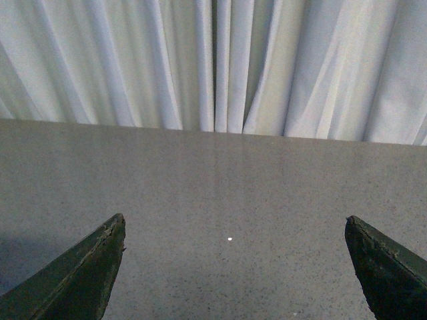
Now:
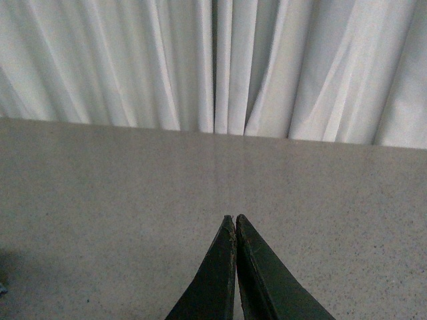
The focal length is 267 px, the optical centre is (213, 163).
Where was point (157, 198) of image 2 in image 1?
[162, 188]
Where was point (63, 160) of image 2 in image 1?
[74, 156]
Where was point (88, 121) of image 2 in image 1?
[96, 122]
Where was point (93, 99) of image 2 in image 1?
[101, 100]
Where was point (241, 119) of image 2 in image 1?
[240, 118]
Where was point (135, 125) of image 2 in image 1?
[140, 124]
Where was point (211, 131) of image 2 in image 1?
[211, 130]
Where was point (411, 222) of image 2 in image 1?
[394, 207]
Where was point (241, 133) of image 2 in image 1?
[240, 132]
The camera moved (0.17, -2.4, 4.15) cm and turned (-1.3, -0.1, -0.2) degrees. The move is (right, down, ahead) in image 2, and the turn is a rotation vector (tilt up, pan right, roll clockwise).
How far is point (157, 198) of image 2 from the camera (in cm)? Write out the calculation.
Same point in image 1: (162, 188)
Lens distortion: small
Without the rotation = (162, 188) rotated by (1.3, 0.1, 0.2) degrees = (163, 182)
Disparity in y = 182 − 198 = -16 px
Pixels from centre = 182 − 163 = 19 px
Depth = (focal length × move down − pixels from centre × move ahead) ÷ disparity = (267 × (-2.4) − 19 × 4.15) ÷ (-16) = (-640.8 − 78.85) ÷ (-16) = -719.65 ÷ (-16) = 45.0 cm
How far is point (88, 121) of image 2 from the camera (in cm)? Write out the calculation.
Same point in image 1: (96, 122)
Lens distortion: small
Without the rotation = (96, 122) rotated by (1.3, 0.1, 0.2) degrees = (96, 115)
Disparity in x = 96 − 88 = 8 px, too small to triangulate
Estimated depth ≈ 73.7 cm
